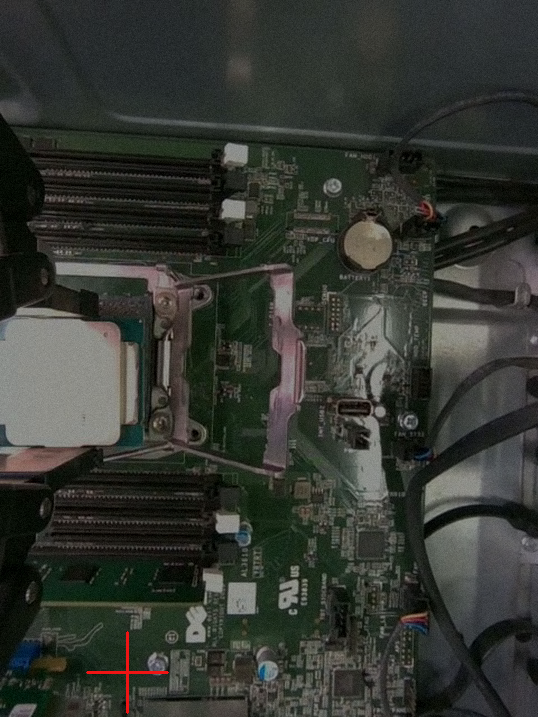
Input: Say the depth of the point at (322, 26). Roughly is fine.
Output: ~12 centimetres
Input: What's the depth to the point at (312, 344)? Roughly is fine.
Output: ~18 centimetres
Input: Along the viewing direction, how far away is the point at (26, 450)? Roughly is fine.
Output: ~14 centimetres
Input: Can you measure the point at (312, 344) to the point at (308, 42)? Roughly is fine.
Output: ~10 centimetres
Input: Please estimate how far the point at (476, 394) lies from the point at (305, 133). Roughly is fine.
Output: ~14 centimetres
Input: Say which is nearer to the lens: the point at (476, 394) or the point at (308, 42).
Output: The point at (308, 42)
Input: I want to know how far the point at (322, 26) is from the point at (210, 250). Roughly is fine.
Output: ~8 centimetres
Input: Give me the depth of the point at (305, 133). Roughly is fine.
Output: ~17 centimetres
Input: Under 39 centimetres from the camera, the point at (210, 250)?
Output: Yes
